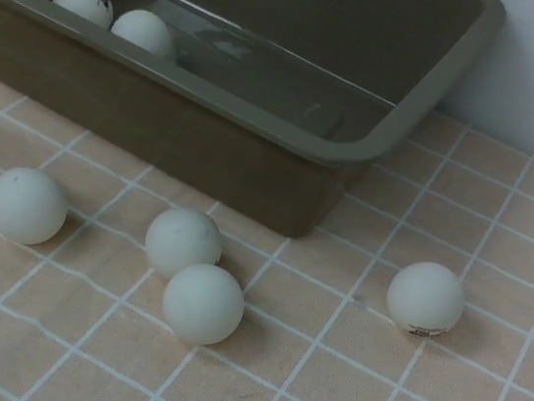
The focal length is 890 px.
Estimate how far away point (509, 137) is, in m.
0.619
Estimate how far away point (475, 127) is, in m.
0.619
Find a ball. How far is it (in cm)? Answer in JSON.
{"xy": [204, 300], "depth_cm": 42.2}
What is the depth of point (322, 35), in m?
0.619
